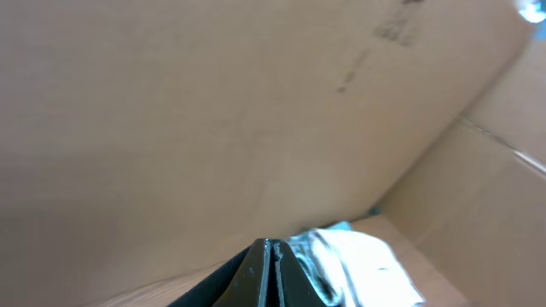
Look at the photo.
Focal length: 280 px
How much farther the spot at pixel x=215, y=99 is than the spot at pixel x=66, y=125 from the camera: 6.7 centimetres.
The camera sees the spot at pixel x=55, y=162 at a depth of 28.9 centimetres.
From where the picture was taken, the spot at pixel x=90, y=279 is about 47.9 centimetres away.
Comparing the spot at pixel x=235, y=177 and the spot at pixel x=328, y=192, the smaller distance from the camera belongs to the spot at pixel x=235, y=177.
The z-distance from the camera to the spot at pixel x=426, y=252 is 98.6 centimetres.
